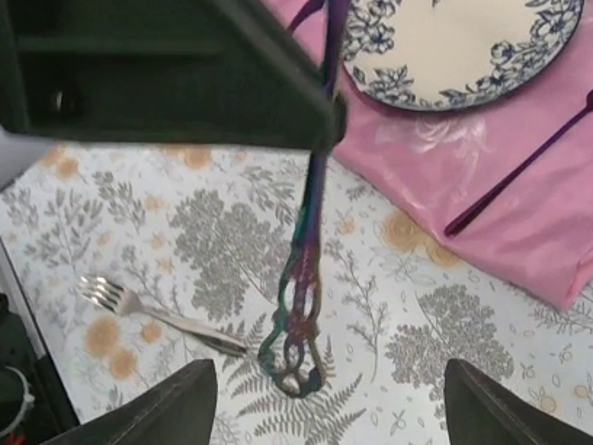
sideways offset the purple fork at pixel (551,141) vs gripper
[A] right: 6.9 in
[B] left: 6.9 in
A

How far does the TCP still need to travel forward to reach the level of the purple fork at pixel (551,141)?
[A] 3.7 in
[B] 2.0 in
[C] 6.7 in
[D] 12.2 in
D

